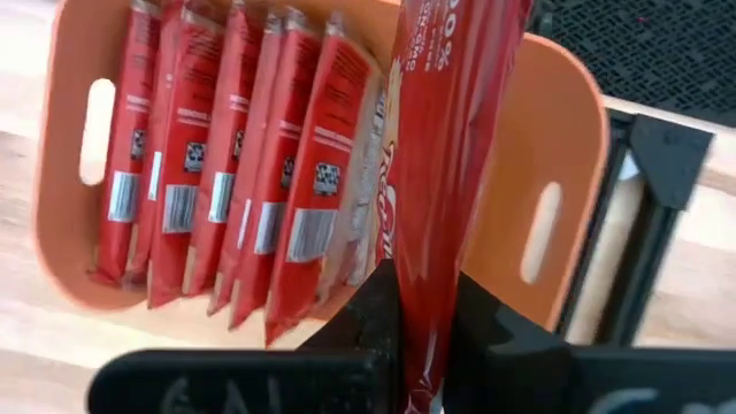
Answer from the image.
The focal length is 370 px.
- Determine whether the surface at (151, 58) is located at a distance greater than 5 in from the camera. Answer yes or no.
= yes
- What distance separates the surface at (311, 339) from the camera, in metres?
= 0.062
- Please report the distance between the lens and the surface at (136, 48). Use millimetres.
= 194
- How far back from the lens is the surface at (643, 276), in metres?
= 0.291
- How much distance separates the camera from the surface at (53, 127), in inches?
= 7.2
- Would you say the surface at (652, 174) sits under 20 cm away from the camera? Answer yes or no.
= no
